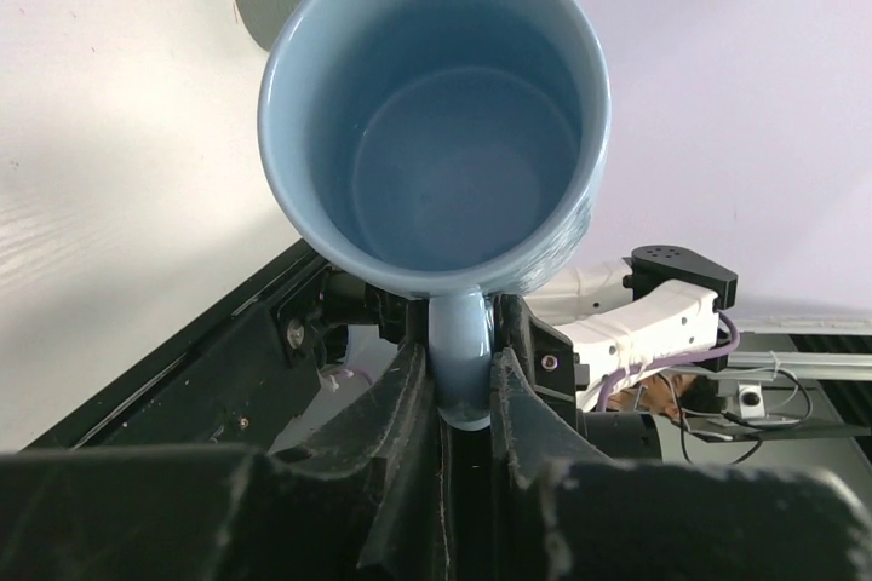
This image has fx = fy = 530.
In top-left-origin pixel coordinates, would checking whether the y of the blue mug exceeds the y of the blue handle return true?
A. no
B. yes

A. no

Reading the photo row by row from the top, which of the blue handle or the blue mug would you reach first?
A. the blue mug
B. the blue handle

A. the blue mug

